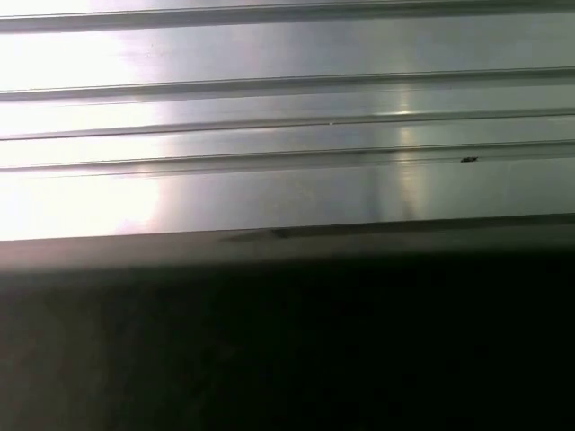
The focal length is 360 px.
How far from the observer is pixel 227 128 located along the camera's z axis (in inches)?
7.81

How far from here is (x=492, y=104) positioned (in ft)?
0.648

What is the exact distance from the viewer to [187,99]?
196mm

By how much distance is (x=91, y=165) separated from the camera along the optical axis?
200 mm

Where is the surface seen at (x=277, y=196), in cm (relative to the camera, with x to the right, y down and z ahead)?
(-0.5, -1.3, 20.1)

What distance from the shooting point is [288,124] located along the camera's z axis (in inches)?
7.80

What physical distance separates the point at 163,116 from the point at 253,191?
0.064 m

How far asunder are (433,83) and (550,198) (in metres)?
0.095

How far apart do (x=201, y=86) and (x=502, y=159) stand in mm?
174

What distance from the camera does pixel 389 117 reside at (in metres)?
0.198

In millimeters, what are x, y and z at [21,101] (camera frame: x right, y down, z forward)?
(-145, -65, 194)

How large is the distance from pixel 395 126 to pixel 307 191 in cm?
6.1

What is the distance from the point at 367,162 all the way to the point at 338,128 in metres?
0.025

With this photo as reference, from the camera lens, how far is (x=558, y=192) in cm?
20.2

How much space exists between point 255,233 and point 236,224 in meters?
0.012

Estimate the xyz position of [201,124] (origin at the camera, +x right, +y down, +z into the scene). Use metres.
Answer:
(-0.046, -0.053, 0.197)

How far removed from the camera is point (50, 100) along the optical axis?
194mm

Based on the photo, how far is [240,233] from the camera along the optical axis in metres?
0.201
